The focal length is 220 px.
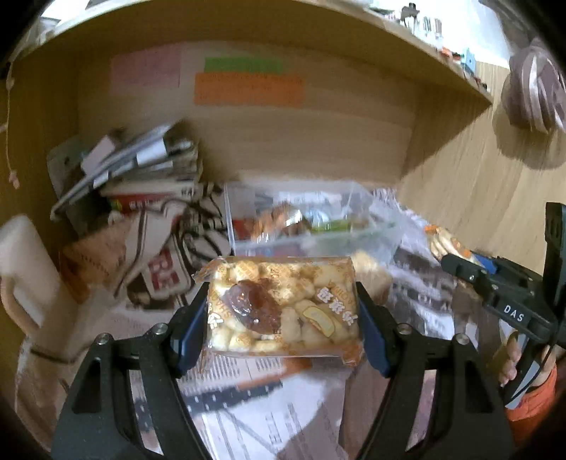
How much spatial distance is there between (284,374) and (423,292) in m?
0.236

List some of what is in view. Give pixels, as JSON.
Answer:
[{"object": "white mug", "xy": [25, 268]}]

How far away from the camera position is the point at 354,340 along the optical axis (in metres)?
0.084

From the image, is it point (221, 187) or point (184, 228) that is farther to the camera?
point (221, 187)

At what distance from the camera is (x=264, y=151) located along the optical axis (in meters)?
0.417

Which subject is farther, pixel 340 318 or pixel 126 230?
pixel 126 230

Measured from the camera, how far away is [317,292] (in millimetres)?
95

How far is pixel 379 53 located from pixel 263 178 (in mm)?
347

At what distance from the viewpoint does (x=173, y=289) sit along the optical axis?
24.5 centimetres

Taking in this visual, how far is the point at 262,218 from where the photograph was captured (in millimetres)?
285

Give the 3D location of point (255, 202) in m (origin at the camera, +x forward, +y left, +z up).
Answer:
(0.447, 0.057, 0.054)

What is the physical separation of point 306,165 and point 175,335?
44.0 centimetres

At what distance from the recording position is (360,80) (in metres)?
0.362

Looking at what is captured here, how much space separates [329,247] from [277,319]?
0.195 meters

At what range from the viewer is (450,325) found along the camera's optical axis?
20.6 cm

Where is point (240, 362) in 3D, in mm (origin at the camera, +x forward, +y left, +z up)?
(180, 42, -130)

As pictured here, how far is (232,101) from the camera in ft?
1.118

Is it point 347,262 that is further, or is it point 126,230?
point 126,230
